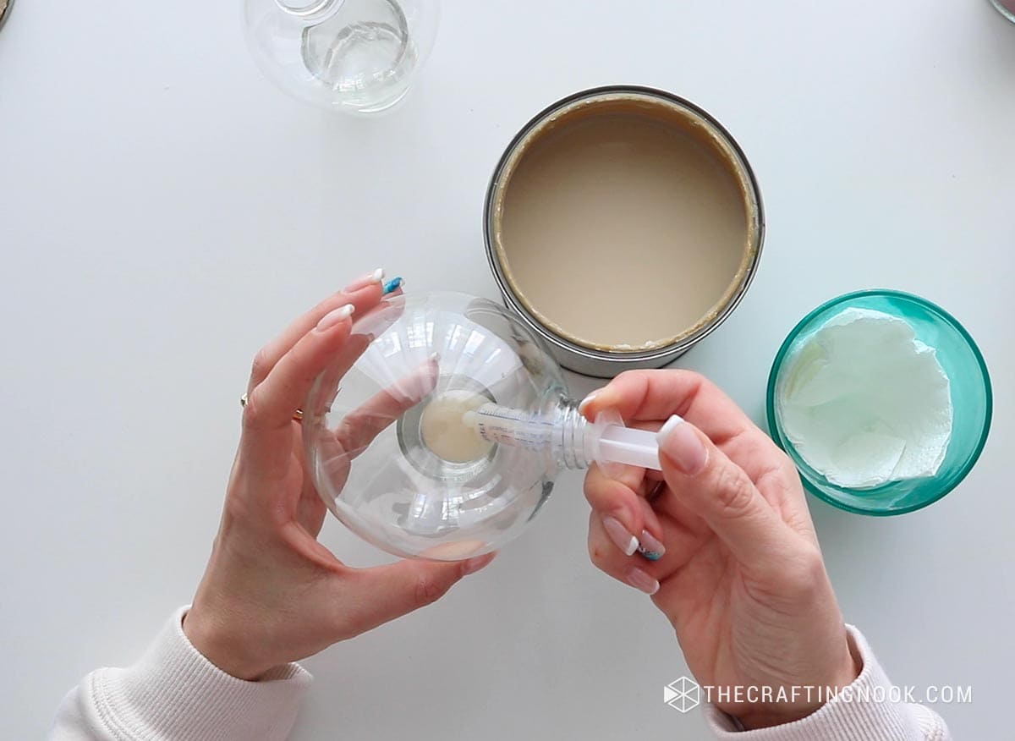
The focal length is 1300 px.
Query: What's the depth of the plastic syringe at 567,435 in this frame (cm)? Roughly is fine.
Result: around 44cm
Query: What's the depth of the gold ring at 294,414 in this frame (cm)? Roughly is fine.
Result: around 47cm
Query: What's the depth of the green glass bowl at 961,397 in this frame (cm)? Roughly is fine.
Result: around 53cm
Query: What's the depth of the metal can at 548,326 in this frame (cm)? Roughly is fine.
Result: around 47cm
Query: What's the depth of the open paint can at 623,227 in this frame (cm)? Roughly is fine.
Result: around 52cm
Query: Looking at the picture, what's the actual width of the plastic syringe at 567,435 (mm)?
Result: around 21mm
